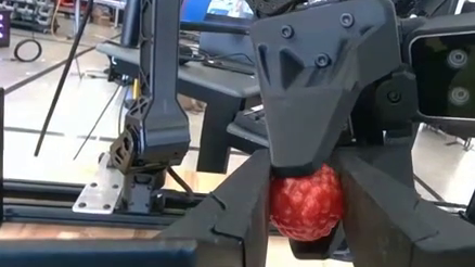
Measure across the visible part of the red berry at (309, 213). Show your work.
Physical span: about 1.8 cm
Opposite edges: (298, 177), (317, 239)
Span in pixels = sqrt((317 - 298)^2 + (239 - 177)^2) = 65 px
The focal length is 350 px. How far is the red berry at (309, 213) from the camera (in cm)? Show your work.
Distance = focal length * physical span / span in pixels = 350 * 1.8 / 65 = 9.7 cm
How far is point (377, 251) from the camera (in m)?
0.07
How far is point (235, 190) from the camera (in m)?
0.08
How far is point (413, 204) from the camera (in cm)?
7.1
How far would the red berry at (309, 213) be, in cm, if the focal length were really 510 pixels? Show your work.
Distance = focal length * physical span / span in pixels = 510 * 1.8 / 65 = 14.1 cm
